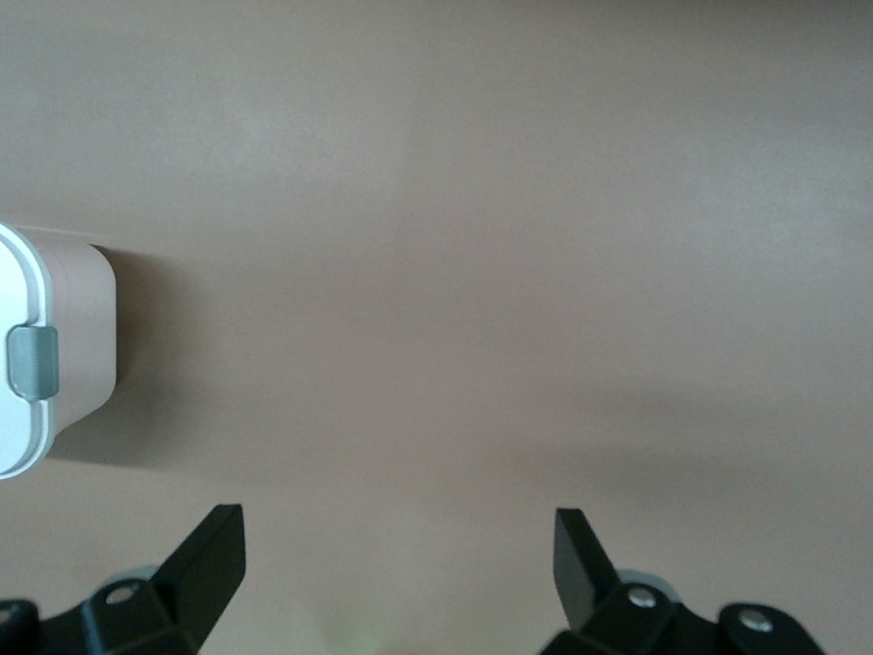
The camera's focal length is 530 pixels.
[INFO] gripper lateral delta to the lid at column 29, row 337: 333 mm to the left
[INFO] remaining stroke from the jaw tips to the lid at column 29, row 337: 285 mm
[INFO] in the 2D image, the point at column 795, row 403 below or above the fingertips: above
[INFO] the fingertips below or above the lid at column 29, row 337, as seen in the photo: below
